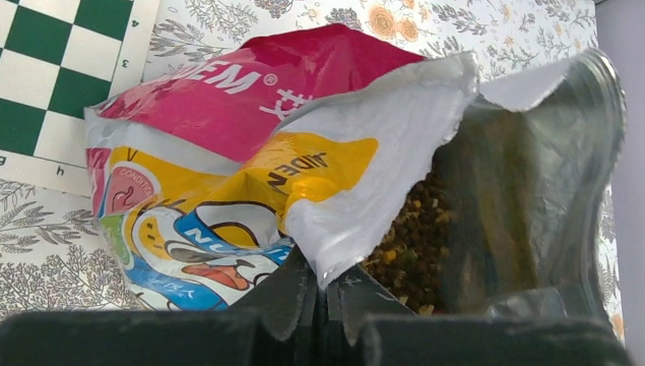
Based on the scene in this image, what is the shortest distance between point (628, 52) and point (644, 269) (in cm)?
38.6

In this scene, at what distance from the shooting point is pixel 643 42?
751 mm

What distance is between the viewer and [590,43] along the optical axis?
775mm

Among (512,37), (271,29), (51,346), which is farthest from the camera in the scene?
(512,37)

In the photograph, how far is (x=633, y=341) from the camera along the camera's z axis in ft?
2.422

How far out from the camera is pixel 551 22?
0.715m

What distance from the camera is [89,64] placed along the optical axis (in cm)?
35.2

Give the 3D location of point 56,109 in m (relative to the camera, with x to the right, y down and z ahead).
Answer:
(-0.205, -0.057, 0.336)

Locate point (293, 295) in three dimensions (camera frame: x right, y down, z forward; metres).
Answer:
(-0.006, 0.023, 0.089)

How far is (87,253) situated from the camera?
1.105 ft

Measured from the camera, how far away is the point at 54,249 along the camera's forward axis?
12.84 inches

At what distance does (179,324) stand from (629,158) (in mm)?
915

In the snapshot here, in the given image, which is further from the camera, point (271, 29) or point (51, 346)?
point (271, 29)

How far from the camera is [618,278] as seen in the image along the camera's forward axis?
2.430 ft

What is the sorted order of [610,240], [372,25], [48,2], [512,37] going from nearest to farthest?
[48,2] → [372,25] → [512,37] → [610,240]

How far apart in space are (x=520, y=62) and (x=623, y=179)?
314mm

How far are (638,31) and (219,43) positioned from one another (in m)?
0.754

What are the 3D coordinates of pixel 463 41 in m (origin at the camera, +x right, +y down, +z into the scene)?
(0.193, -0.194, 0.594)

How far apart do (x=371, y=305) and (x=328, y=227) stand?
35 millimetres

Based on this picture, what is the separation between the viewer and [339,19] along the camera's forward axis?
0.489m

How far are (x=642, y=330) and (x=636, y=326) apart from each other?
0.41 inches

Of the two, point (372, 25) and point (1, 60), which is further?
point (372, 25)

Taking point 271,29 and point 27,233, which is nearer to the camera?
point 27,233
